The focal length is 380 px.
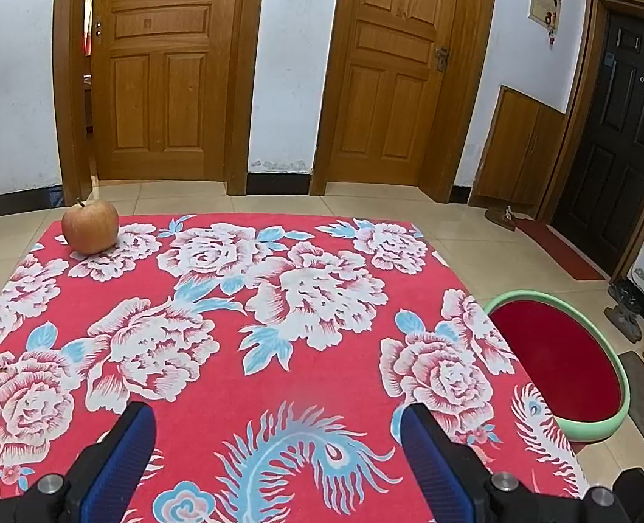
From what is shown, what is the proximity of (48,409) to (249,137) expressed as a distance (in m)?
1.780

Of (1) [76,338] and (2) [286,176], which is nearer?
(1) [76,338]

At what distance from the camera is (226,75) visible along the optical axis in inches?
69.04

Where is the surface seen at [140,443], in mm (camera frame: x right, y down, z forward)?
(-52, 52, 89)

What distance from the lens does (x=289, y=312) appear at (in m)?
0.356

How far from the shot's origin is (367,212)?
203.3 centimetres

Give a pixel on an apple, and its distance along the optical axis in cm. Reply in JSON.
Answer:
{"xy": [90, 226], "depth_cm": 35.9}

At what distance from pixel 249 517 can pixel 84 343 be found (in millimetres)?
206

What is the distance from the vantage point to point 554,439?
26.4cm

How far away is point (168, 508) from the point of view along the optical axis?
6.85 inches

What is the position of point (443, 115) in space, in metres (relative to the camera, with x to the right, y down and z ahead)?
(0.804, -0.966, 2.244)

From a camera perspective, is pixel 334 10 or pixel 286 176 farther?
pixel 286 176

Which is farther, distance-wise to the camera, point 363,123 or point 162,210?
point 363,123

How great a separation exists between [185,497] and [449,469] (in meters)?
0.181

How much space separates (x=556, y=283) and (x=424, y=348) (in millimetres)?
1889

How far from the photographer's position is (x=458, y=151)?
2240 millimetres

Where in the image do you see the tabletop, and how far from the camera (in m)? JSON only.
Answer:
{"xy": [317, 379], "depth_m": 0.288}

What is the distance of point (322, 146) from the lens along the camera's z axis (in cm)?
197.2

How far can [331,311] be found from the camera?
0.366m
